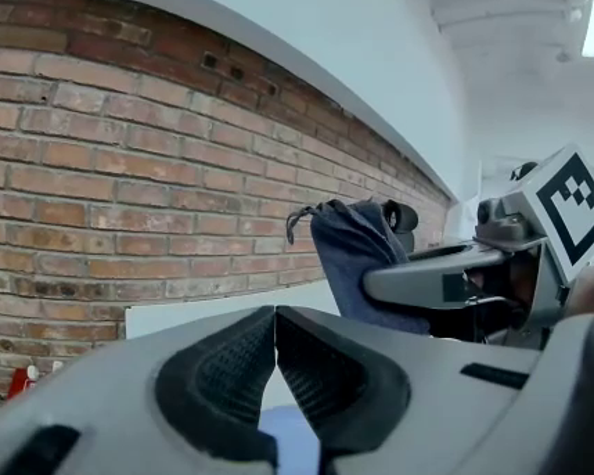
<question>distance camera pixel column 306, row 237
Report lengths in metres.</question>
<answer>0.769 m</answer>
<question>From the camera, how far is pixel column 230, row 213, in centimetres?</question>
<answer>54.0 cm</answer>
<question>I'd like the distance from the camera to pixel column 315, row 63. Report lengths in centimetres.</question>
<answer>42.6 cm</answer>
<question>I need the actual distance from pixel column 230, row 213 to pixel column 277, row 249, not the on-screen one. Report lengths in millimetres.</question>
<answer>215 mm</answer>
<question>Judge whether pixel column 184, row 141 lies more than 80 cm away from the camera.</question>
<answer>no</answer>
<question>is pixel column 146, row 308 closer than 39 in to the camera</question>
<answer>yes</answer>
